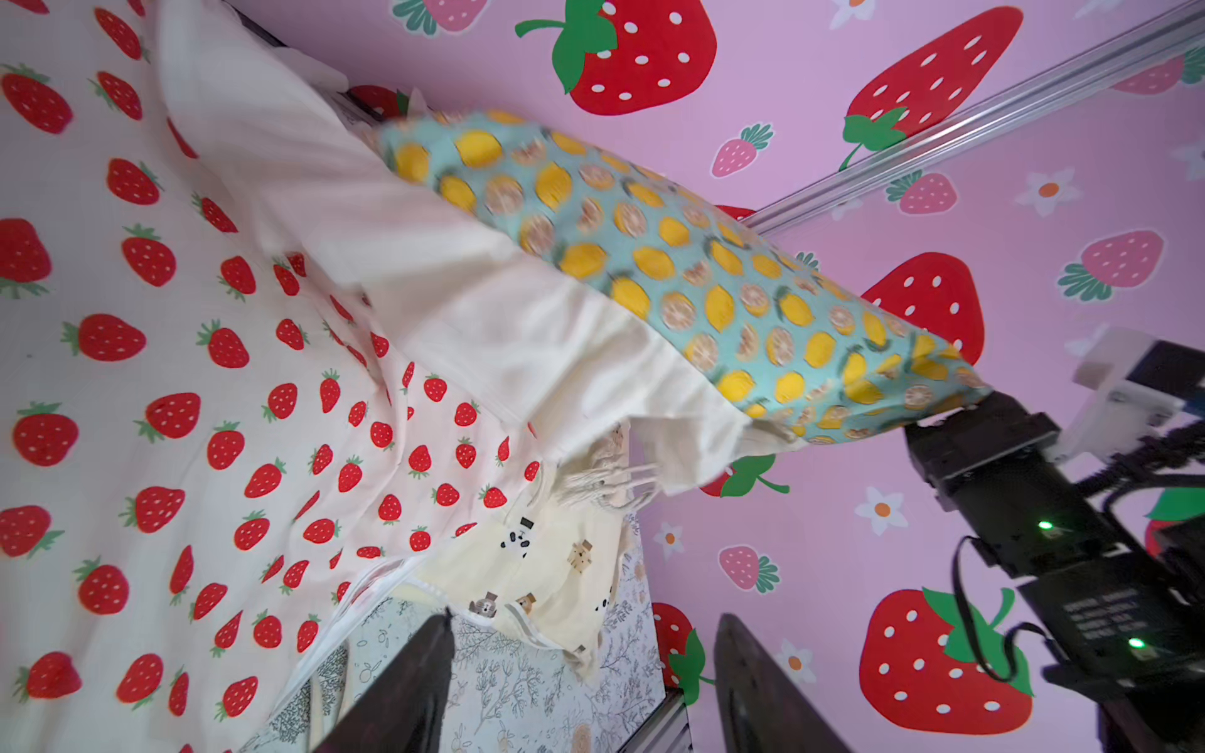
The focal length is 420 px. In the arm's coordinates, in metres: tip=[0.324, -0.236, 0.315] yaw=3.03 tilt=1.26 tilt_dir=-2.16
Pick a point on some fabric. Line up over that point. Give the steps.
Fabric: pixel (805, 356)
Spot straight below the gripper: (218, 642)
Offset right in the picture ≈ 0.161 m
Offset up in the picture ≈ 0.141 m
Picture right, in the arm's axes = (cos(yaw), sin(yaw)) = (cos(3.03), sin(3.03)) = (-0.994, 0.111)
Picture up, in the arm's axes = (-sin(yaw), cos(yaw)) = (-0.111, -0.994)
Move = offset right × picture right + offset up × picture up = 0.161 × (-0.994, 0.111) + 0.141 × (-0.111, -0.994) = (-0.176, -0.122) m
Target = tip + move = (0.324, -0.236) + (-0.176, -0.122) = (0.148, -0.358) m
Length of the move = √((-0.176)² + (-0.122)²) = 0.214 m
Already lined up (within 0.02 m)? 0.214 ≥ 0.02, so no
